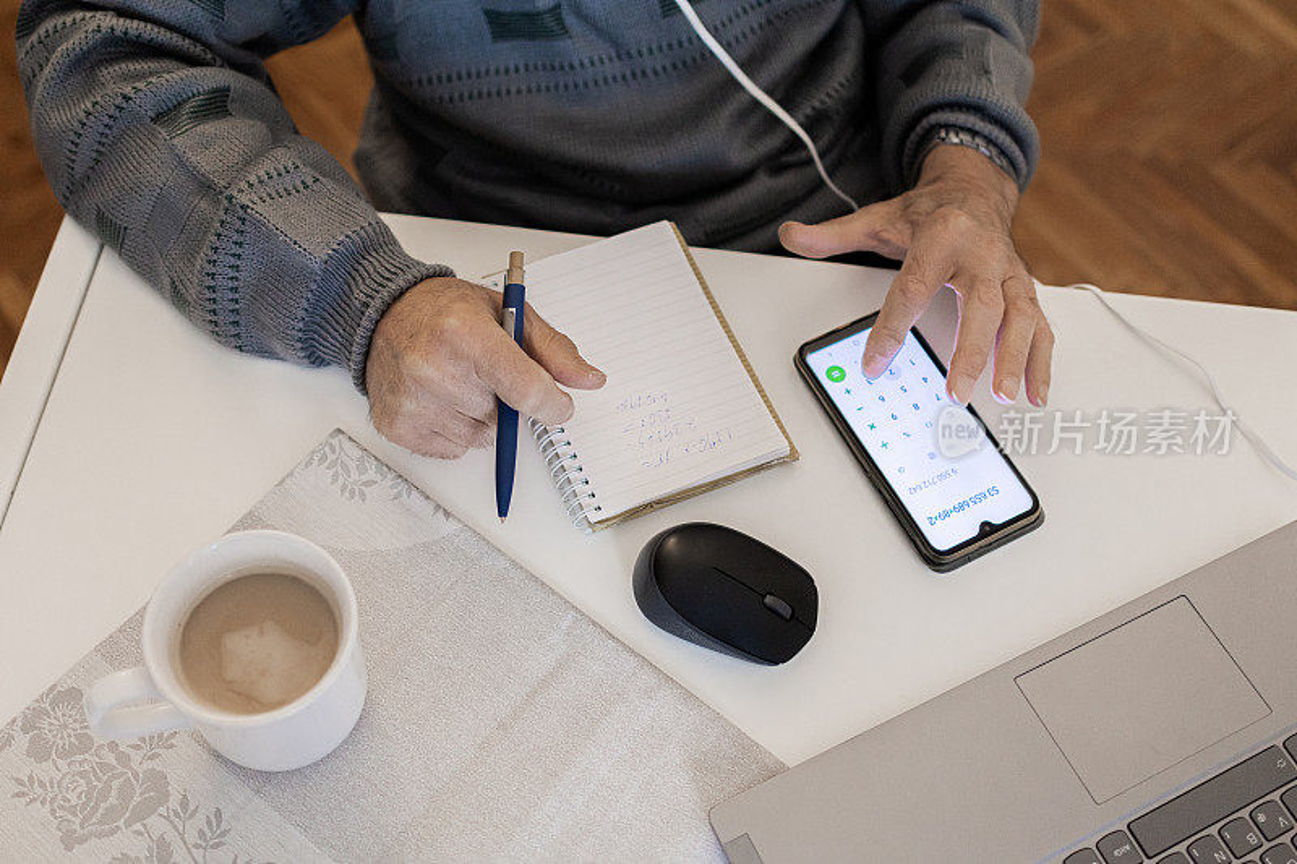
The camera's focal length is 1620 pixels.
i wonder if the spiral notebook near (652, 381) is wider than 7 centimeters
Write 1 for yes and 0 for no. 1
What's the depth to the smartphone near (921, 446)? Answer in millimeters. Approx. 861 millimeters
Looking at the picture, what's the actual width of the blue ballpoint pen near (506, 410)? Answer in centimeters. Approx. 1.1 centimeters
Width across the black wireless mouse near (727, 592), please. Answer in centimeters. Approx. 5.8 centimeters
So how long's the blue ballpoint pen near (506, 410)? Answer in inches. Approx. 5.5 inches
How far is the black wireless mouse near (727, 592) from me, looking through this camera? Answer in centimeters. Approx. 80.0 centimeters
